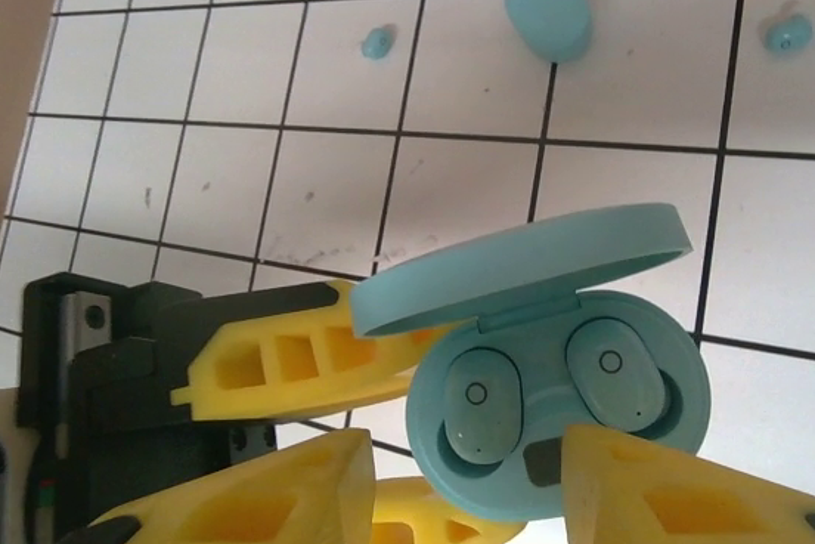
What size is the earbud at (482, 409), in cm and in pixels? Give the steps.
True size ≈ 2.1 cm
Endpoints: (482, 349), (482, 463)
Size in the image = 463 − 349 = 114 px
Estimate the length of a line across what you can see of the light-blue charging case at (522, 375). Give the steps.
True size ≈ 5.7 cm
Endpoints: (406, 410), (682, 328)
Size in the image = √((682 − 406)² + (410 − 328)²) = 288 px
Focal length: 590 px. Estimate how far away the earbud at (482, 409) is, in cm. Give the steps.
Depth = focal length × true size ÷ size in the image = 590 × 2.1 ÷ 114 = 10.9 cm
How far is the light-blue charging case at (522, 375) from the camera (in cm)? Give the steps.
Depth = focal length × true size ÷ size in the image = 590 × 5.7 ÷ 288 = 11.7 cm
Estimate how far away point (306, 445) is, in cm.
8.3
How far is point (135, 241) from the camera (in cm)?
47.5
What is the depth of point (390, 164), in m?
0.391
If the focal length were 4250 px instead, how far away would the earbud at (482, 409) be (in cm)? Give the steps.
Depth = focal length × true size ÷ size in the image = 4250 × 2.1 ÷ 114 = 78.3 cm
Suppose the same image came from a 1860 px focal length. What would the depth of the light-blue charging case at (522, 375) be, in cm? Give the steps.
Depth = focal length × true size ÷ size in the image = 1860 × 5.7 ÷ 288 = 36.8 cm
